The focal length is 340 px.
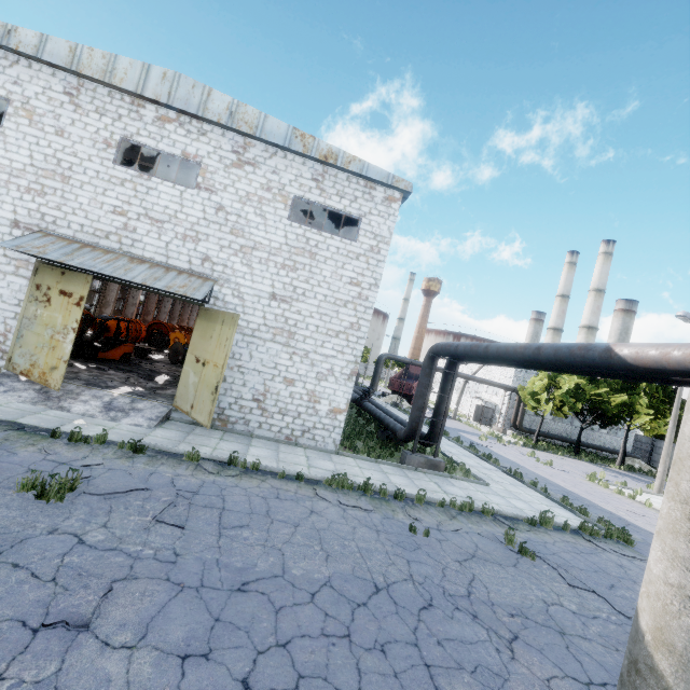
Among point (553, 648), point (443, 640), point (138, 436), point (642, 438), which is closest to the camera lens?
point (443, 640)

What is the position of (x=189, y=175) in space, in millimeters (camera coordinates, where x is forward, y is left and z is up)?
(17219, 7775, 8475)

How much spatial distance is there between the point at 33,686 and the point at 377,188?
50.0ft

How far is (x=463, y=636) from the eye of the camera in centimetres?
538

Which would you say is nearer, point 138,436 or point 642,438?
point 138,436

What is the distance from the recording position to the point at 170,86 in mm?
12492

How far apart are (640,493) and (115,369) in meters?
31.4

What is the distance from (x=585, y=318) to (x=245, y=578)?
6517 cm

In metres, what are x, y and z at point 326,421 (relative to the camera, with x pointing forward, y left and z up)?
(13.91, 0.76, -3.07)

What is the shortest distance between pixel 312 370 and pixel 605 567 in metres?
10.7

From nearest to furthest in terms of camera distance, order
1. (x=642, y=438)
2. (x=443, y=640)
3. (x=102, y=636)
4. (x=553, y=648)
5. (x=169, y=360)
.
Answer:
1. (x=102, y=636)
2. (x=443, y=640)
3. (x=553, y=648)
4. (x=169, y=360)
5. (x=642, y=438)

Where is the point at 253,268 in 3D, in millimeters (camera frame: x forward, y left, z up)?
(13359, 3528, 2943)

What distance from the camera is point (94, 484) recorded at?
691cm

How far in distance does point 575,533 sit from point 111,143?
2109 cm

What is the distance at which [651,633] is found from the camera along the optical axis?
237 centimetres

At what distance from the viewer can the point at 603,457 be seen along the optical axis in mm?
38094

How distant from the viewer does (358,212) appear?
1408 cm

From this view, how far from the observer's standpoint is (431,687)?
14.3 ft

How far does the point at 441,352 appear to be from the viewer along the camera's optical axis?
45.2 ft

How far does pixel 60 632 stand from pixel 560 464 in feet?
101

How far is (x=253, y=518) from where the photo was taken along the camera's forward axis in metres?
7.27

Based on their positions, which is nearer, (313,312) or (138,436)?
(138,436)

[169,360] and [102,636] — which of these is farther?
[169,360]
